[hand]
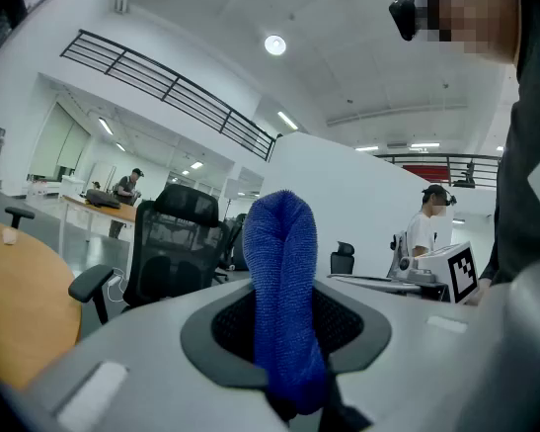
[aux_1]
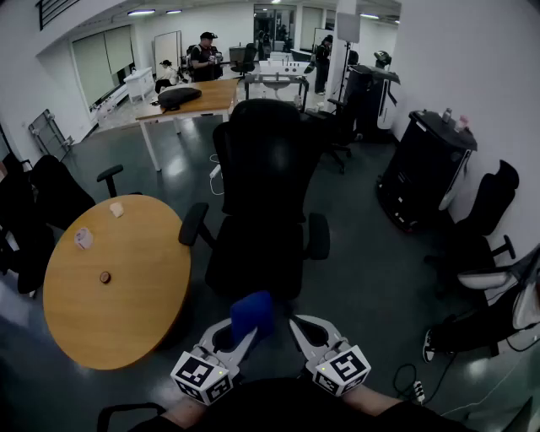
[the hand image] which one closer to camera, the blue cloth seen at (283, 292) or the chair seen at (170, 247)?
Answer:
the blue cloth
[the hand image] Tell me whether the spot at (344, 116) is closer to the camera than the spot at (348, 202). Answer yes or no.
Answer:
no
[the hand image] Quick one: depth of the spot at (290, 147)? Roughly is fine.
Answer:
about 12 feet
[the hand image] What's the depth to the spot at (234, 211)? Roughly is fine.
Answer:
about 22 feet
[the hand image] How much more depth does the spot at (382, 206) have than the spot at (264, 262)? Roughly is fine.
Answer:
about 6 feet
